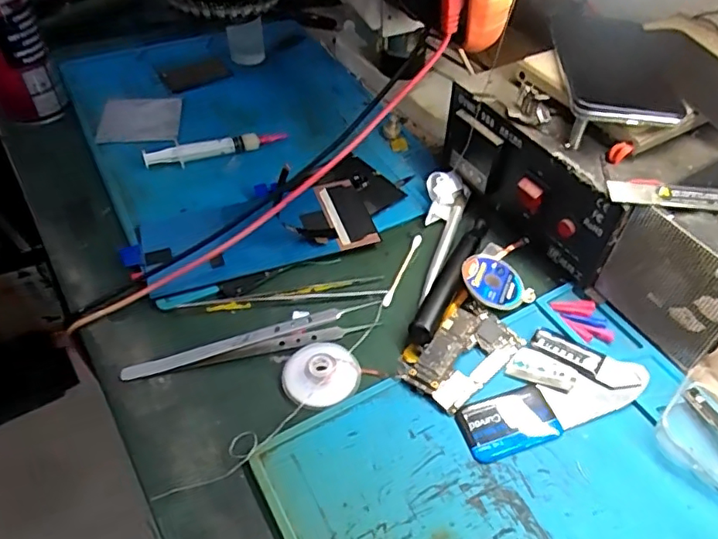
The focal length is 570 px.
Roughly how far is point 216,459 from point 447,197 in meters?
0.250

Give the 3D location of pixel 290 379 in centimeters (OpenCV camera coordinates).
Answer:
(-4.0, 6.5, 33.9)

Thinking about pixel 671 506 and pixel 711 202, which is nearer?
pixel 671 506

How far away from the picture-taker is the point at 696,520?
0.280m

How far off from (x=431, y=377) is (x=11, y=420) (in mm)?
1111

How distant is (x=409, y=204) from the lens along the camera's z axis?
17.57 inches

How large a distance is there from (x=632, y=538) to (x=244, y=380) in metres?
0.229

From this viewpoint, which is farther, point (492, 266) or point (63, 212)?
point (63, 212)

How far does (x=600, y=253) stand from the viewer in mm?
357

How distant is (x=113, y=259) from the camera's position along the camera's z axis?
401 mm

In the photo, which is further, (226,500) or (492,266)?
(492,266)

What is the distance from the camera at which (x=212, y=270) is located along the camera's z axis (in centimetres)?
39.4

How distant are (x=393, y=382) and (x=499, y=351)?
0.070m

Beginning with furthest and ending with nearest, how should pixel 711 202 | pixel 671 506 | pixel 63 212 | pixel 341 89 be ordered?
pixel 341 89
pixel 63 212
pixel 711 202
pixel 671 506

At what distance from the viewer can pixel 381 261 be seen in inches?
16.01

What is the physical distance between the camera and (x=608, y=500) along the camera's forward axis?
0.288 metres

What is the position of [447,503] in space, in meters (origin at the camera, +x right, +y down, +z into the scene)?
(0.046, 0.121, 0.289)

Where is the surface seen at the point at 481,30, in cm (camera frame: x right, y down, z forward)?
(7.4, -14.3, 33.5)

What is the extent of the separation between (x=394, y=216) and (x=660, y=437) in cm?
23.7

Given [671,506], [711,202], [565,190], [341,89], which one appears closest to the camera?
[671,506]

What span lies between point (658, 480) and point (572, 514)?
0.177 feet

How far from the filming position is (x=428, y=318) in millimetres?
353

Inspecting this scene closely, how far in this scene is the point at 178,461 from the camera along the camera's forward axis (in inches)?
12.27
